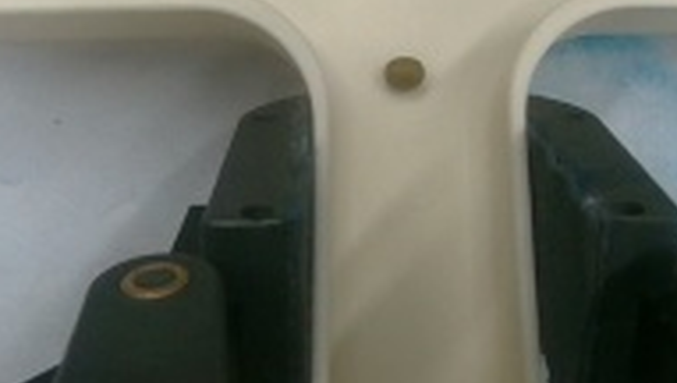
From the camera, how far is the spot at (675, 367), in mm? 61 mm
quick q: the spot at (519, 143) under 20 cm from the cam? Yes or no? Yes
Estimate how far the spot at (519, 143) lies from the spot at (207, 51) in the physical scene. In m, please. 0.046 m
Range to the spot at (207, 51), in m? 0.107 m
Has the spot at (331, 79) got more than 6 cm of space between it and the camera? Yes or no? Yes
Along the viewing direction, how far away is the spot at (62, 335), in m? 0.111 m
